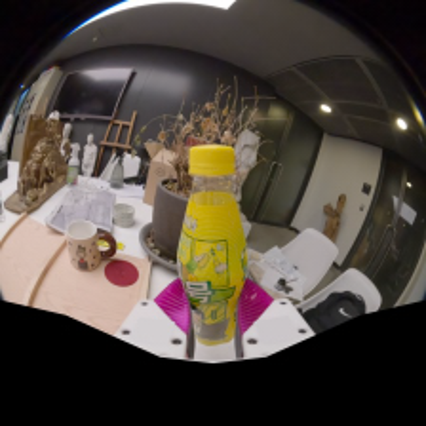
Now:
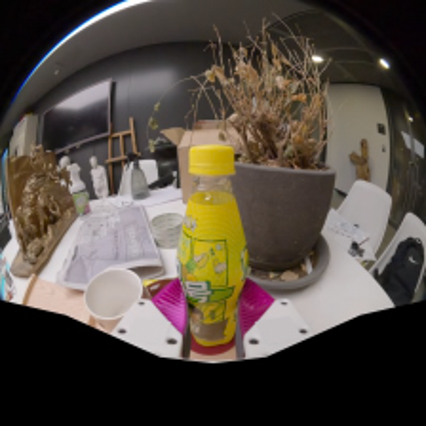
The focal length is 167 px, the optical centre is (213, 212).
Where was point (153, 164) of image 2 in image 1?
[137, 161]
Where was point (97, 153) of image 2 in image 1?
[96, 132]
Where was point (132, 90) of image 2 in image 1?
[146, 86]
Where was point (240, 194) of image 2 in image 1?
[160, 204]
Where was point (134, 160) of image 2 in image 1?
[120, 155]
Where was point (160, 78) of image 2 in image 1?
[174, 84]
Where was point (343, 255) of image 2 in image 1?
hidden
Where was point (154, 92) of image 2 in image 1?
[164, 95]
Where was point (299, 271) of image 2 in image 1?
hidden
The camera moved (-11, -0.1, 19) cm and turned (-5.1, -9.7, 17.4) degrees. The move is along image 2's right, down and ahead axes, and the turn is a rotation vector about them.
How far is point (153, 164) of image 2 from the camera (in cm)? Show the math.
Same point in image 1: (137, 161)
Lens distortion: too large to triangulate
Estimated depth ≈ 146.5 cm
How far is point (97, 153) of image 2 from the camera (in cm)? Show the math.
Same point in image 1: (96, 132)
Lens distortion: too large to triangulate
Estimated depth ≈ 184.4 cm
